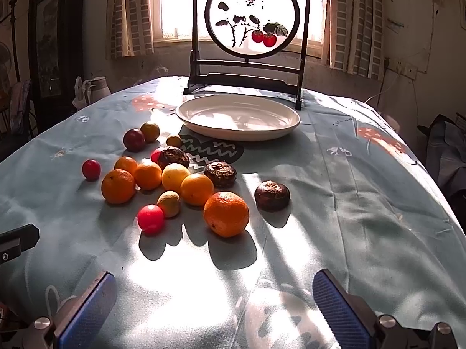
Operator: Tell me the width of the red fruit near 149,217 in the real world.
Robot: 2.9 centimeters
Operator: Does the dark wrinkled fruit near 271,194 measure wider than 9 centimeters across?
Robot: nope
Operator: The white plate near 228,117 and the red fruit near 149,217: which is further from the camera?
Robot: the white plate
